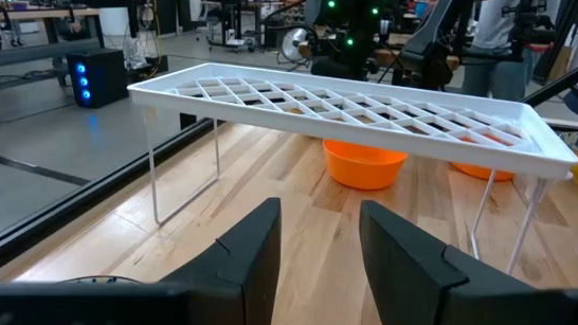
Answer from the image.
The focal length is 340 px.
Operator: The point at x=401, y=296 is how far from the camera, in cm?
Robot: 7.6 centimetres.
Operator: Roughly how far is the point at x=28, y=147 from the point at x=401, y=296 in the actual scene, in cm?
Robot: 303.2 centimetres.
Operator: Report the depth value at the point at x=20, y=41. (Unit: cm)
Robot: 310.5 centimetres.
Operator: For this image, is the camera closer to the point at x=348, y=248 or not, when compared with the point at x=439, y=288? Return a boolean.
Robot: False
